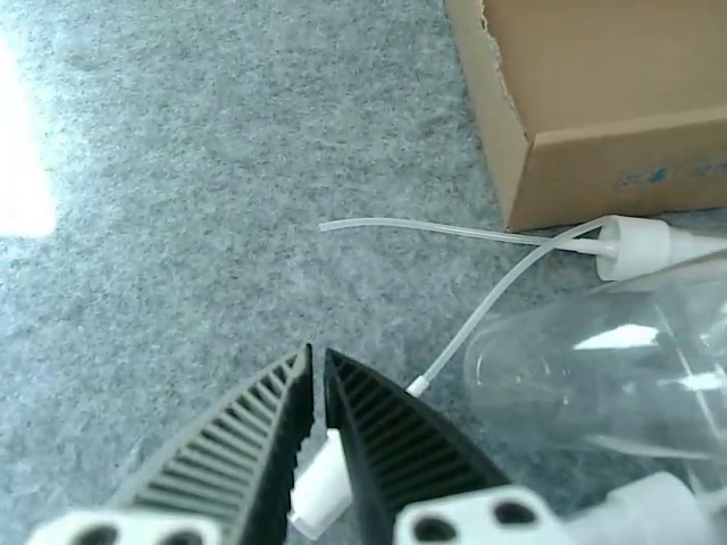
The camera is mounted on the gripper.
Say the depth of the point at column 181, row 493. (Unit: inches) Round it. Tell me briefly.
It's about 3 inches away.
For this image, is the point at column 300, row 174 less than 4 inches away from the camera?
no
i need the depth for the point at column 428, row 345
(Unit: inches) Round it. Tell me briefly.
Close to 7 inches.
